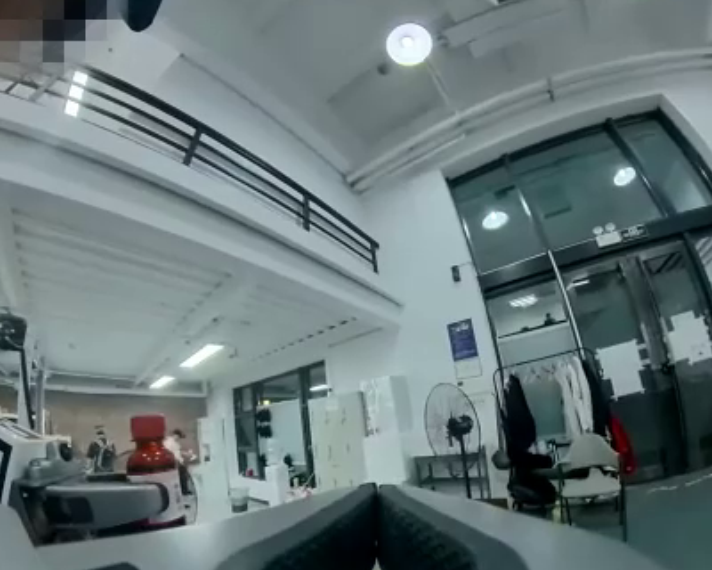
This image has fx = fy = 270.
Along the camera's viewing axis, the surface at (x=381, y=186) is 15.7 feet out.
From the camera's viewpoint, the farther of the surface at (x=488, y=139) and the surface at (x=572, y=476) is the surface at (x=488, y=139).
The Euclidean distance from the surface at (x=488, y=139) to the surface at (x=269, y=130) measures 10.3 feet.
